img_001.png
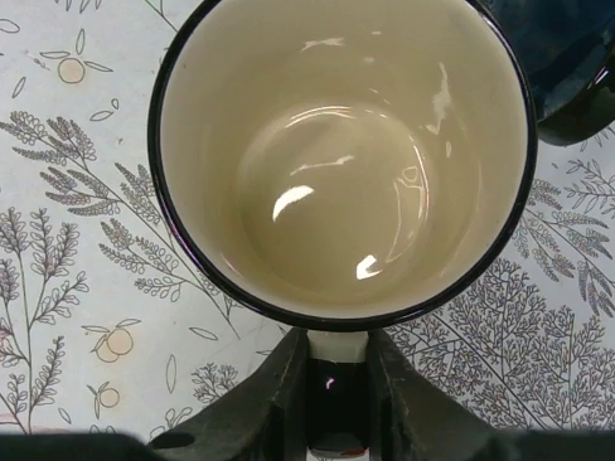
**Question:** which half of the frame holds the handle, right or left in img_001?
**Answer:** Right.

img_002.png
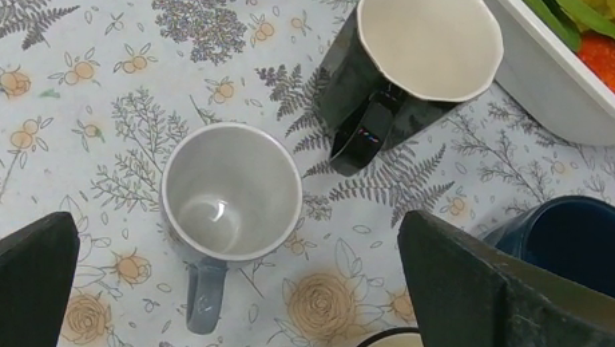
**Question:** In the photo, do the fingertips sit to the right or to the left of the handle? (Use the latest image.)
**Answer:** Right.

